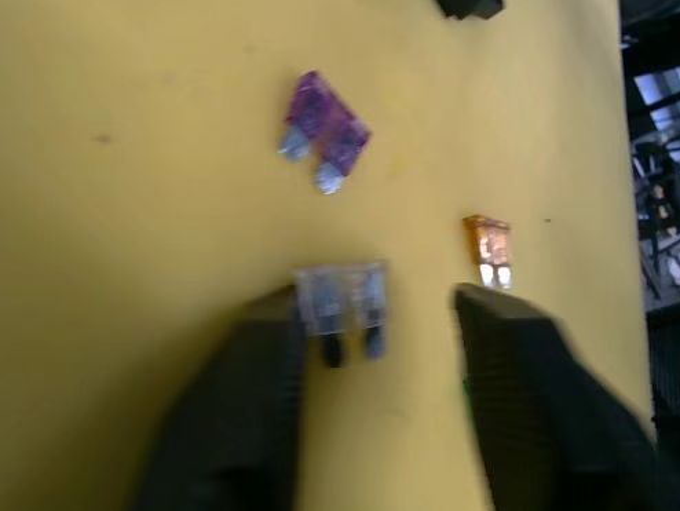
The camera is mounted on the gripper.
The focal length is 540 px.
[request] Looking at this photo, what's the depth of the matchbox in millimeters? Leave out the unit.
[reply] not in view
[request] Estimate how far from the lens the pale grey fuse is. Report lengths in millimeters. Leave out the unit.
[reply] 96
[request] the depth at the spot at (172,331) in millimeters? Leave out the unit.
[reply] 72
